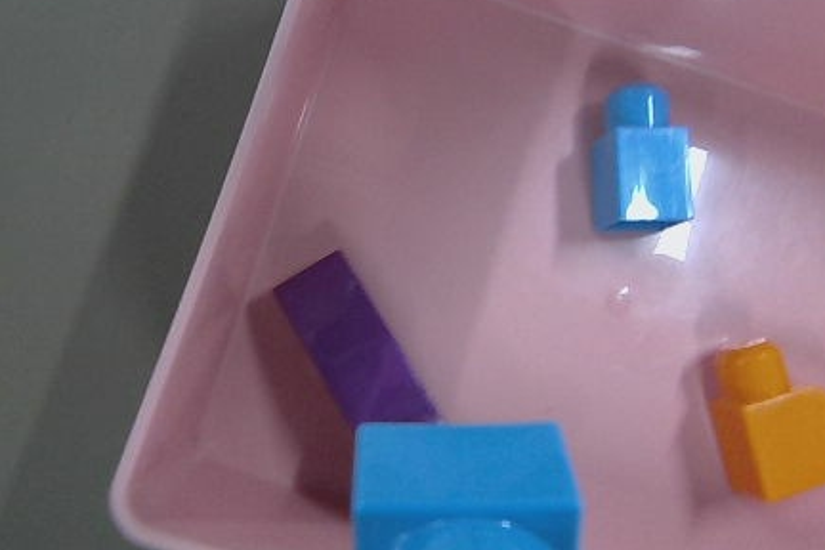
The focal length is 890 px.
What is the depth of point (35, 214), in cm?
36.4
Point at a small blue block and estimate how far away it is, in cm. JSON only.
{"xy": [640, 161], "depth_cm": 36.5}
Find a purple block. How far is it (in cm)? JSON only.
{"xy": [358, 361], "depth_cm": 34.8}
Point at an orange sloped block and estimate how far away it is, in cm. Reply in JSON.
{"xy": [801, 438], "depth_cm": 34.9}
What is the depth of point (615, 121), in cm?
37.8
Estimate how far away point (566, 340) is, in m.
0.378
